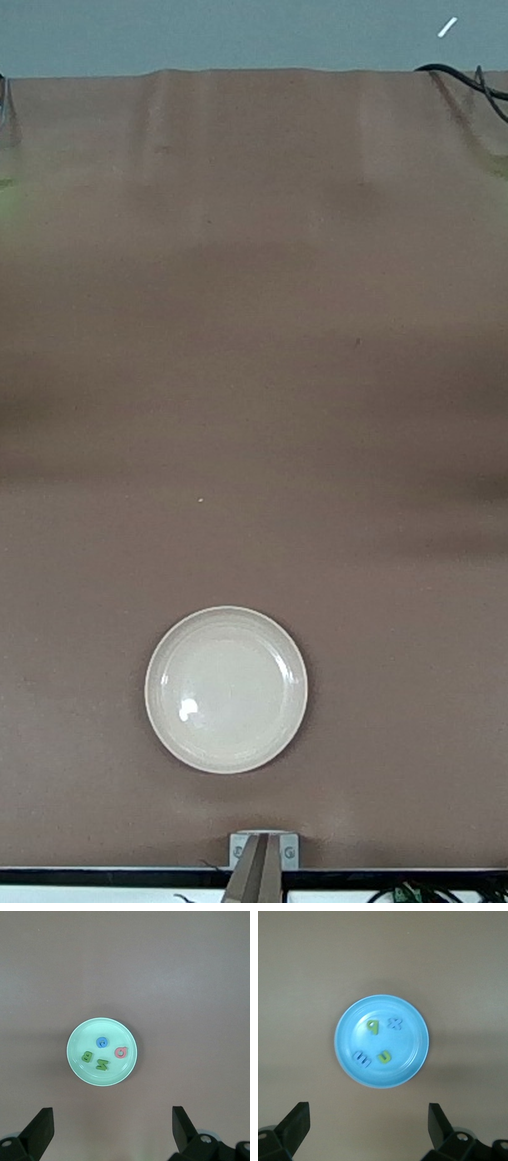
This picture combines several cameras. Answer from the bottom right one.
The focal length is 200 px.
The camera is separated from the bright blue plate at (411, 1067) by 443 millimeters.
Along the camera's viewing axis, pixel (419, 1125) is 471 millimeters out.
The camera sees pixel (493, 1015) at a depth of 448 millimeters.
The distance separating the bright blue plate at (411, 1067) and pixel (493, 1015) is roughly 216 millimeters.
The camera sees pixel (402, 1101) at a depth of 467 millimeters.
By my estimate, pixel (360, 986) is 447 millimeters from the camera.
The 3D distance between pixel (401, 1074) and pixel (279, 1017) comes to 305 millimeters.
Measured from the camera, pixel (279, 1017) is 455 millimeters away.
